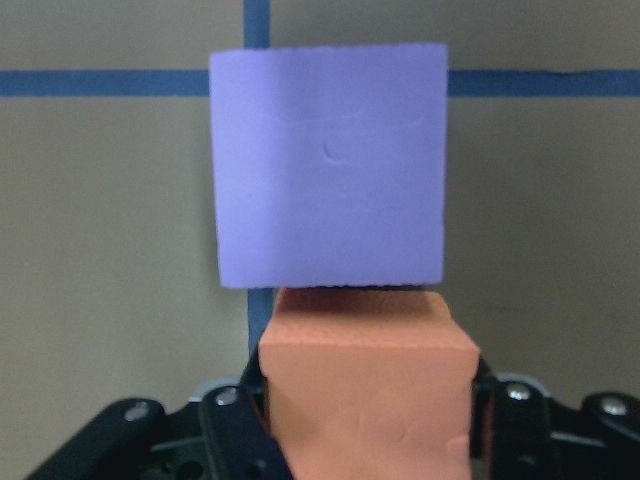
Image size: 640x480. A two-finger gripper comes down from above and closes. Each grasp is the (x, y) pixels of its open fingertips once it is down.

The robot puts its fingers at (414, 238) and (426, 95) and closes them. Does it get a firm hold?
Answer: No

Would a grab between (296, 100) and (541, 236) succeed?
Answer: No

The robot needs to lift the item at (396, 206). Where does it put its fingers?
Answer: [[201, 173], [462, 167]]

